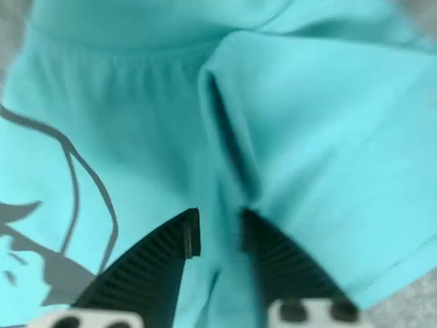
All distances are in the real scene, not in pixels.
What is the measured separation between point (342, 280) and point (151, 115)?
0.384 feet

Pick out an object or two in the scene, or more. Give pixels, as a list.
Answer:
- teal shirt (322,137)

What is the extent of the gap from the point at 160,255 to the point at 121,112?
0.189 ft

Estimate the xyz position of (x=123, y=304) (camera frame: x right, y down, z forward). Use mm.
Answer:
(-23, 38, 82)

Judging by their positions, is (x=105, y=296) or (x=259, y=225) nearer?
(x=105, y=296)

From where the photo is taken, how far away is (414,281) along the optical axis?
0.150 metres

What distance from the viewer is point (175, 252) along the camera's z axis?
4.10 inches

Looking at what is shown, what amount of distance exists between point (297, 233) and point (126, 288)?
0.081 meters

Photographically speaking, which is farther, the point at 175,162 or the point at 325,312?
the point at 175,162

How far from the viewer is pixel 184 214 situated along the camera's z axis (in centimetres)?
12.3

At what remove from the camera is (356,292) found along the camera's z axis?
0.497ft

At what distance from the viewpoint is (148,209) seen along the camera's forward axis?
5.43 inches

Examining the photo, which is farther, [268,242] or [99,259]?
[99,259]

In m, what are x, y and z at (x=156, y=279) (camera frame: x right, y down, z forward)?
(-0.017, 0.035, 0.092)

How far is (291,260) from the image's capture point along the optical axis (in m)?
0.096

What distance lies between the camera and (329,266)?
0.145 metres

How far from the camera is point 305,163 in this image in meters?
0.126
